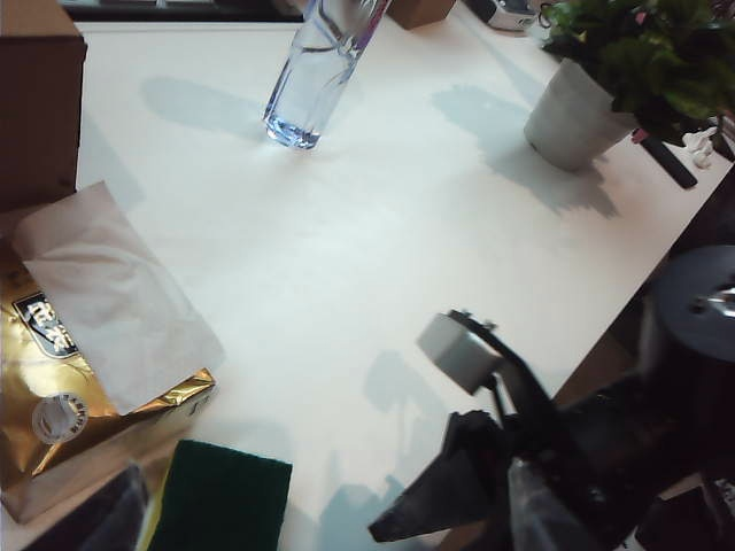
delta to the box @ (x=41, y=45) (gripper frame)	13.5 centimetres left, then 5.8 centimetres up, then 17.6 centimetres forward
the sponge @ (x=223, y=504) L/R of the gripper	Left
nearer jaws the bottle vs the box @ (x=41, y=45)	The box
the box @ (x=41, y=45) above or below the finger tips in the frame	Above
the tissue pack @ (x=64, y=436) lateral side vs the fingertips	Left
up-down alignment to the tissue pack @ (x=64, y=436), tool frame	10.3 centimetres down
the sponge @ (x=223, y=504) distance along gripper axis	12.5 centimetres
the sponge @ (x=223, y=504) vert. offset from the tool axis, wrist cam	16.9 centimetres down
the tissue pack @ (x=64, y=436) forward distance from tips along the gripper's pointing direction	11.0 centimetres
